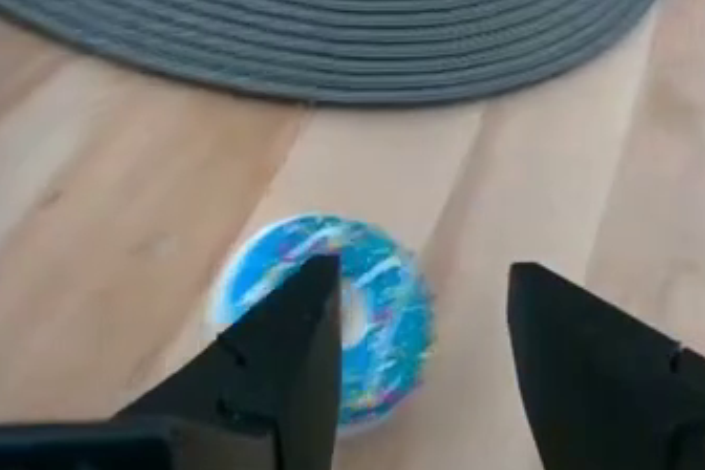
### Compute the left/right, up/down and forward/back components of the move to the blue donut located at (399, 311), in the hand frame. [m] No need to be exact.
0.00 m to the left, 0.02 m down and 0.03 m forward, relative to the hand.

